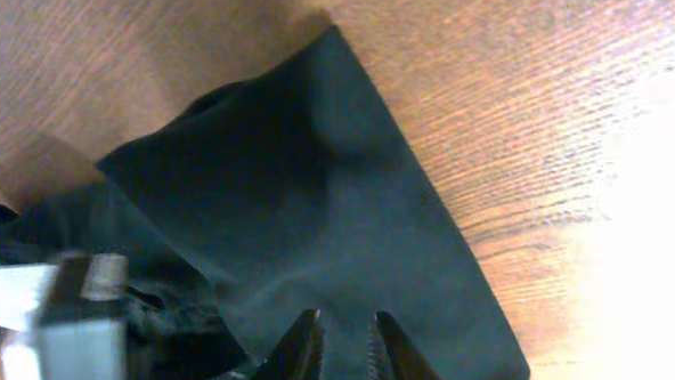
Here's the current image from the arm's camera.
In the comparison between the spot at <73, 291> and the spot at <145, 132>, the closer to the camera is the spot at <73, 291>.
Seen from the camera, the spot at <209, 41> lies at a depth of 17 centimetres.
In the comparison between the spot at <99, 38> and the spot at <531, 87>, the closer to the camera is the spot at <531, 87>.
Judging by eye, the spot at <447, 151> is 16 centimetres from the camera.
